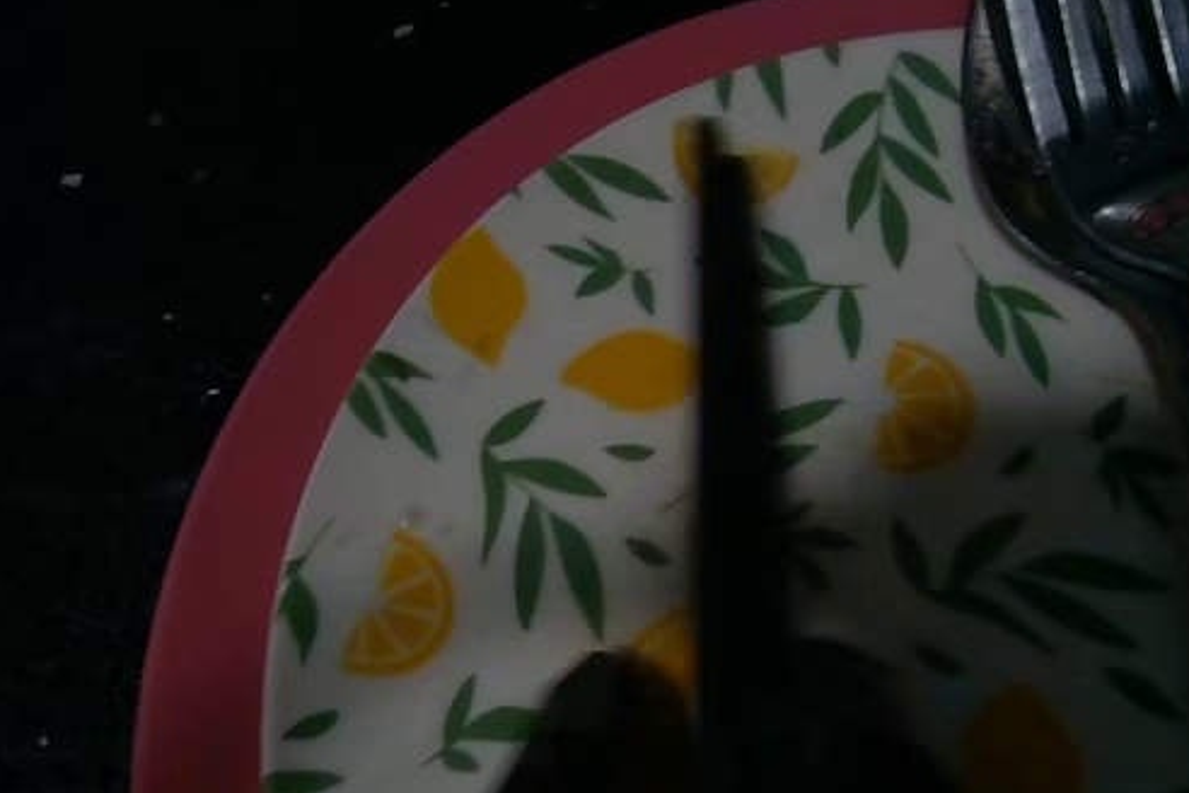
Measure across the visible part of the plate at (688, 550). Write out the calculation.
Real size ≈ 12.5 cm
Edge pixels: (175, 562), (1188, 540)
Apparent size = √((1188 - 175)² + (562 - 540)²) = 1013 px
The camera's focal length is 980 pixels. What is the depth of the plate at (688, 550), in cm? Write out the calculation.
Distance = focal length × real size / apparent size = 980 × 12.5 / 1013 = 12.1 cm
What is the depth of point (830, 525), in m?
0.126
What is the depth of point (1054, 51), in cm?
14.1
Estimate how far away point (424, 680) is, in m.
0.117
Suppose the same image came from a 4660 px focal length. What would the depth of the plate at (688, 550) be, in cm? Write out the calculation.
Distance = focal length × real size / apparent size = 4660 × 12.5 / 1013 = 57.5 cm
